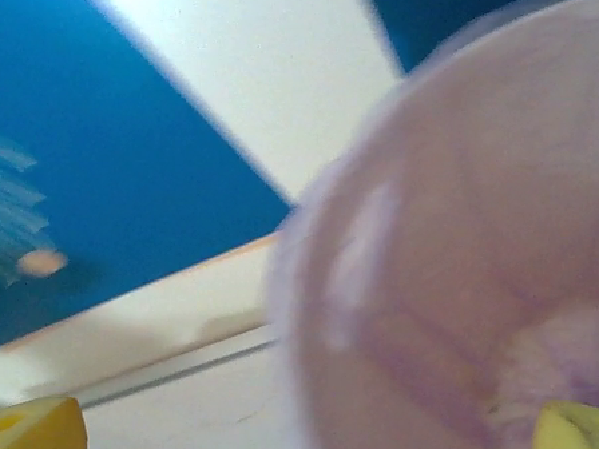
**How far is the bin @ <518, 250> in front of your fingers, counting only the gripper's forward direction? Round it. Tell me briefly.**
Close to 24 cm.

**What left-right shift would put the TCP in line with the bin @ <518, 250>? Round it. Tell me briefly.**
14 cm right.

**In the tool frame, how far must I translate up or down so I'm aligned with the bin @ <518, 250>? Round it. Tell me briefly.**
Shift 9 cm down.

